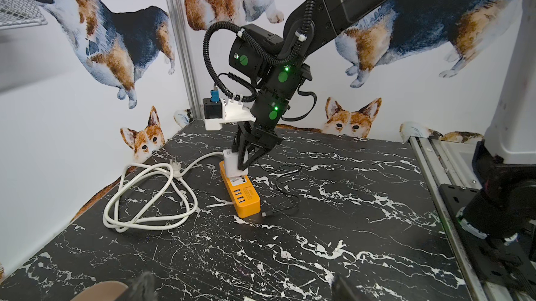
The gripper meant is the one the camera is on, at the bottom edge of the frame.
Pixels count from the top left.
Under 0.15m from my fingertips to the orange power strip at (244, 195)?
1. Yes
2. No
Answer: 2.
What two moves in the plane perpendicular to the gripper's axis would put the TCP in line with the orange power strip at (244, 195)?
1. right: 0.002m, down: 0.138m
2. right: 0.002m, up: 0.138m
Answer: 1.
